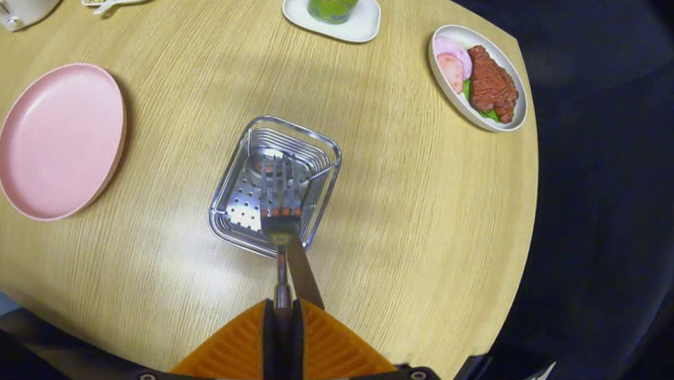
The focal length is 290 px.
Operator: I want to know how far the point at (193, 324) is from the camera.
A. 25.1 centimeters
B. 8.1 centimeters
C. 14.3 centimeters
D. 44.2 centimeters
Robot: A. 25.1 centimeters
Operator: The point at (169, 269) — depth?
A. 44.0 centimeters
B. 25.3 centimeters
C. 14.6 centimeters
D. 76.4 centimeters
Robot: B. 25.3 centimeters
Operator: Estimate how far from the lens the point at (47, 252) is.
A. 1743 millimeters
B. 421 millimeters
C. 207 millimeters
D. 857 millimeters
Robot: C. 207 millimeters
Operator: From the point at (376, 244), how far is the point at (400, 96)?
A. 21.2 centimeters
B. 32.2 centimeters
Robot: A. 21.2 centimeters
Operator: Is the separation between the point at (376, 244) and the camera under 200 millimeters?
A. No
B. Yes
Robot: A. No
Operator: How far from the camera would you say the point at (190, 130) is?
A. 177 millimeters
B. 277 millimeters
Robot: B. 277 millimeters
